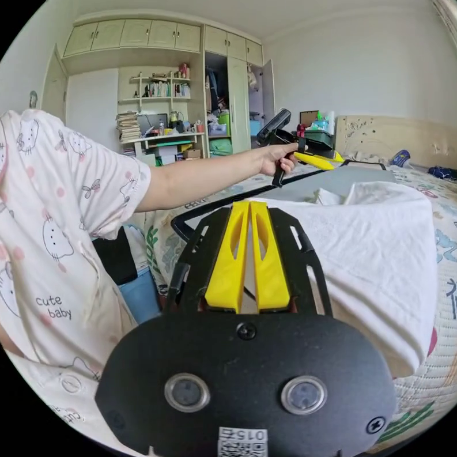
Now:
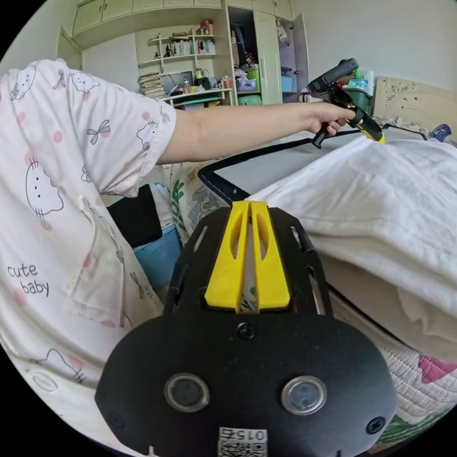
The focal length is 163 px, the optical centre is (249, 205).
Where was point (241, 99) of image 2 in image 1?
[212, 143]
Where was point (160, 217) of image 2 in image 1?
[135, 259]
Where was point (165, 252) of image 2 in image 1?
[139, 294]
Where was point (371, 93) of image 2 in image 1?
[332, 132]
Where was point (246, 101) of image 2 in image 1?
[217, 145]
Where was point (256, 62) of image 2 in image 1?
[227, 107]
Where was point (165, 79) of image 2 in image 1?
[141, 119]
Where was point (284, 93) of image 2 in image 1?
[252, 137]
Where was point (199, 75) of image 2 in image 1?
[173, 118]
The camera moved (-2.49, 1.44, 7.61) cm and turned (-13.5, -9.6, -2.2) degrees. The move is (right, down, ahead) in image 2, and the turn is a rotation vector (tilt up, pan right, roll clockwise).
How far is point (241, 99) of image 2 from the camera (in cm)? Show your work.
In image 1: (212, 143)
Lens distortion: too large to triangulate
Estimated depth ≈ 200.0 cm
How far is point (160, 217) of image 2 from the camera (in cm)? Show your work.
In image 1: (135, 259)
Lens distortion: too large to triangulate
Estimated depth ≈ 52.5 cm
